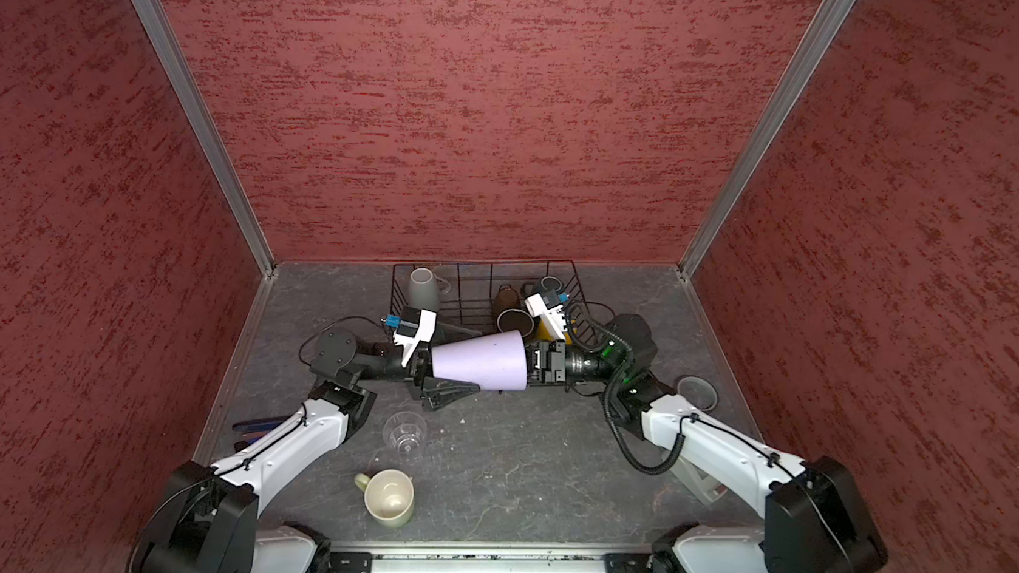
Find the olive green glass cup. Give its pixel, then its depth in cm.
(506, 296), 104.0 cm
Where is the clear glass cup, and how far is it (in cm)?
(407, 428), 88.0 cm
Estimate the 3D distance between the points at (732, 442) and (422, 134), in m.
0.808
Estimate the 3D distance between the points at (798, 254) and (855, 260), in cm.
13.1
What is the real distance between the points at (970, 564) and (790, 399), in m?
0.348
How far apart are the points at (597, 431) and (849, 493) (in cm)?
51.0
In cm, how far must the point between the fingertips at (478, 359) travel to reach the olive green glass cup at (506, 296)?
41.7
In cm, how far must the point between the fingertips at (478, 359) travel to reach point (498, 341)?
4.4
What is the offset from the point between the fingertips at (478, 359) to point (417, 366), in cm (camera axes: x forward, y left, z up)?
-2.1, 8.8, -0.7
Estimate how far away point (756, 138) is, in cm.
96.2
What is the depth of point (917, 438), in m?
0.646
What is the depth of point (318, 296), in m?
1.168
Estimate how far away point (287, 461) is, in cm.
50.4
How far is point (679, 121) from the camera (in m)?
0.953
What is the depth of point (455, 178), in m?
1.051
